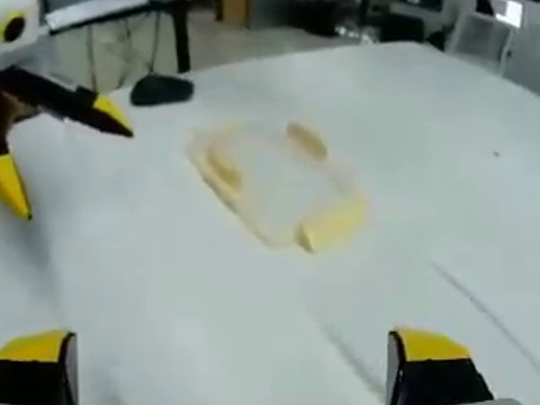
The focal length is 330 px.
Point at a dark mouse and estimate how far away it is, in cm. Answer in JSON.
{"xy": [157, 89], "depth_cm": 48.2}
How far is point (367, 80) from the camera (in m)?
0.58
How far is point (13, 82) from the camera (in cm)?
24.2
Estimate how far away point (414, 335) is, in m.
0.09
